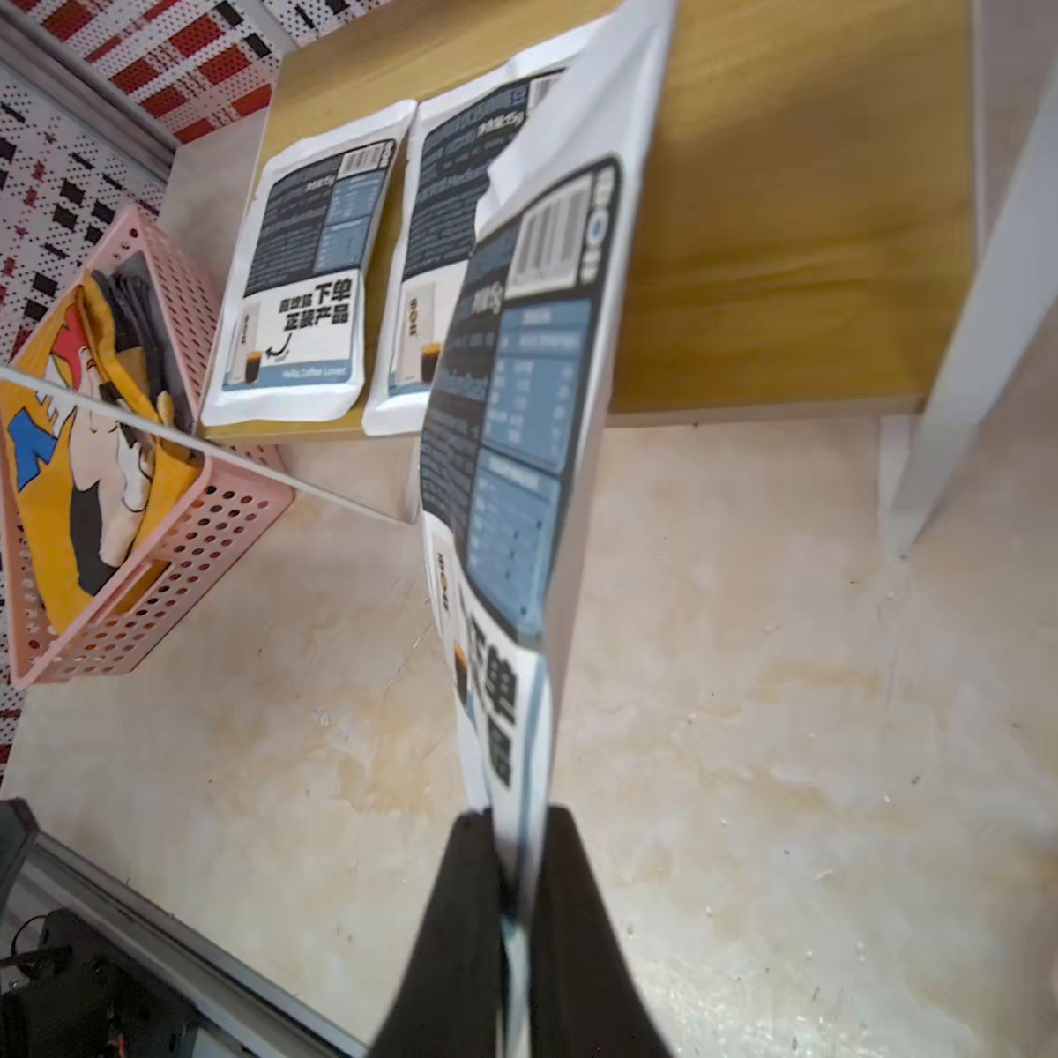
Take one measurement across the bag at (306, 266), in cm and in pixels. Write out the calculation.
Physical size ≈ 12.6 cm
Edge pixels: (277, 420), (332, 132)
Size in pixels = sqrt((332 - 277)^2 + (420 - 132)^2) = 293 px
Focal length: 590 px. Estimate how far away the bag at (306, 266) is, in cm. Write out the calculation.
Depth = focal length * physical size / size in pixels = 590 * 12.6 / 293 = 25.4 cm
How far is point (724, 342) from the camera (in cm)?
16.5
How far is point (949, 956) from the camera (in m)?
0.234
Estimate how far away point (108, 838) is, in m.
0.499
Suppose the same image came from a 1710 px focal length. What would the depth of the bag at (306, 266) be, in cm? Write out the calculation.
Depth = focal length * physical size / size in pixels = 1710 * 12.6 / 293 = 73.5 cm
